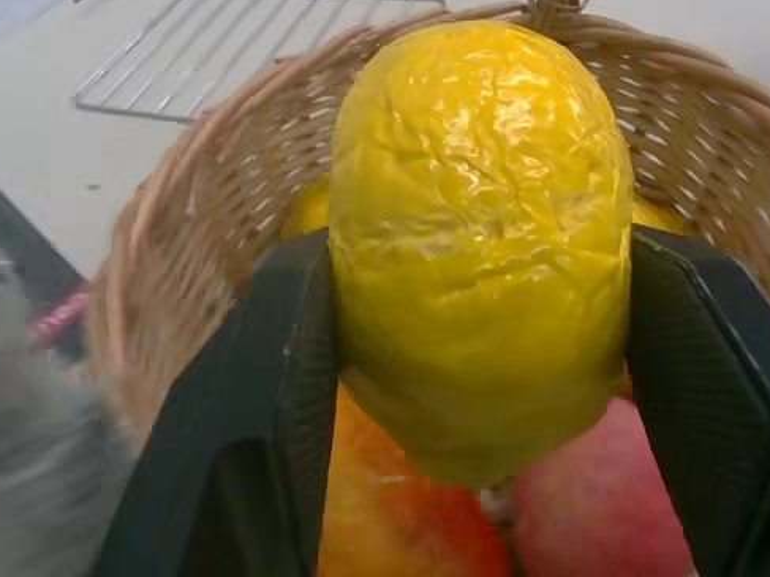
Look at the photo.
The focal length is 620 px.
Need depth of the wicker basket @ (726, 154) from the camera.
The depth is 221mm.
What would the fruit @ (484, 177) measure tip to tip?
It's about 71mm long.
Set the gripper width for the fruit @ (484, 177): how wide is it?
40mm, roughly.
Give me the depth of the fruit @ (484, 177).
Somewhere near 81mm.
